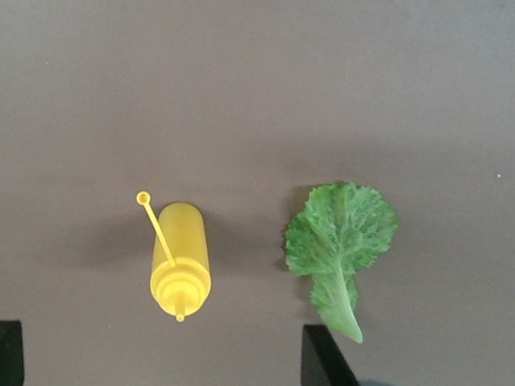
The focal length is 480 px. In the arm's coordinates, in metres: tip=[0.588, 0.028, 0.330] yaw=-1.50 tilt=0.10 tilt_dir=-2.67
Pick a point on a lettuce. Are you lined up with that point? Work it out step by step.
Lettuce: pixel (340, 236)
Spot straight below the gripper: (171, 152)
Error right in the image ≈ 0.174 m
Error up in the image ≈ -0.088 m
Image right, in the arm's axes = (cos(yaw), sin(yaw)) = (cos(-1.50), sin(-1.50)) = (0.071, -0.997)
Image up, in the arm's axes = (-sin(yaw), cos(yaw)) = (0.997, 0.071)
Move = error right × image right + error up × image up = 0.174 × (0.071, -0.997) + (-0.088) × (0.997, 0.071) = (-0.075, -0.180) m
New position = tip + move = (0.588, 0.028) + (-0.075, -0.180) = (0.513, -0.152) m
Distance to move = √((-0.075)² + (-0.180)²) = 0.195 m
Lined up (within 0.02 m)? 0.195 ≥ 0.02, so no
